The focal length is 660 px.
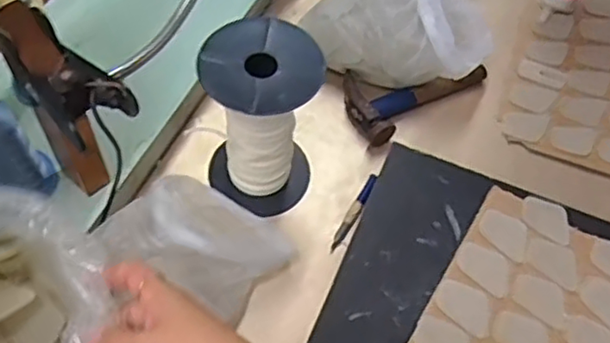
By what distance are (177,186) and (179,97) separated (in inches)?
3.85

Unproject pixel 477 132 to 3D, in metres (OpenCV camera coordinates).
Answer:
(0.181, -0.041, 0.690)

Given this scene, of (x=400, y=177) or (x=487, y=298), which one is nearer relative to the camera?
(x=487, y=298)

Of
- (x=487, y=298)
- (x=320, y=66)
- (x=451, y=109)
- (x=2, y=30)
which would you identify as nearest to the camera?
(x=2, y=30)

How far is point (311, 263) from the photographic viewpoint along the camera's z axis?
600 mm

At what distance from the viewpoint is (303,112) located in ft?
2.225

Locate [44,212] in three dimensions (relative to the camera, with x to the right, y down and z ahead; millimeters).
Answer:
(-157, 25, 393)

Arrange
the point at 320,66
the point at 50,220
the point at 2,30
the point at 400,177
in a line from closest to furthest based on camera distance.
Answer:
the point at 50,220
the point at 2,30
the point at 320,66
the point at 400,177

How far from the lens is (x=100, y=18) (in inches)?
28.02

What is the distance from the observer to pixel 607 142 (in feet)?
2.218

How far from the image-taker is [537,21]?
75.7 centimetres

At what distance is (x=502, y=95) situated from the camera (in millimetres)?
704

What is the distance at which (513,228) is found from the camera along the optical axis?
59.5cm

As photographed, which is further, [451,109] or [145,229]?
[451,109]

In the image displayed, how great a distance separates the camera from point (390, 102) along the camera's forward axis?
27.46 inches

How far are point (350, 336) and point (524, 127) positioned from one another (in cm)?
29.6

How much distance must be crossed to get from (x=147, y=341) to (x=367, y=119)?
37.0 centimetres

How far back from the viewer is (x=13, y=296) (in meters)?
0.418

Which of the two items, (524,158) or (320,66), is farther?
(524,158)

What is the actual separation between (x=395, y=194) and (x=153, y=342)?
319 millimetres

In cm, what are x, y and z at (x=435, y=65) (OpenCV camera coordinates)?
(12.9, -10.5, 65.3)

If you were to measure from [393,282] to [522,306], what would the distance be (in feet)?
0.362

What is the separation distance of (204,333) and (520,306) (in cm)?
31.3
